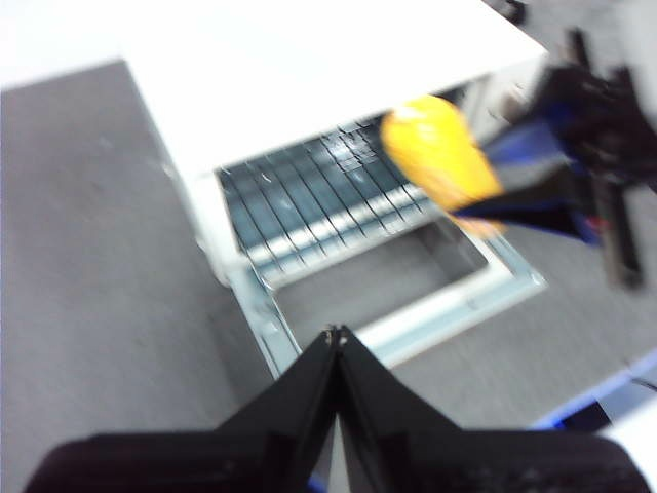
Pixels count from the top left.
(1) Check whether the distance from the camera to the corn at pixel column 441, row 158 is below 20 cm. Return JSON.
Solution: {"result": false}
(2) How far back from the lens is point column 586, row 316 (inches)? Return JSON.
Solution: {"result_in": 19.8}
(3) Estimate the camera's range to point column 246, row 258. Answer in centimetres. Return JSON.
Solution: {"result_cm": 47.6}
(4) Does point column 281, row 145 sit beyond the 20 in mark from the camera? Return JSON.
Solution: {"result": false}
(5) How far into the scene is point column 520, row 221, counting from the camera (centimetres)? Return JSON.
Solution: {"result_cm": 32.7}
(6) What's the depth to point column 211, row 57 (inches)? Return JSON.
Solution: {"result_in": 16.2}
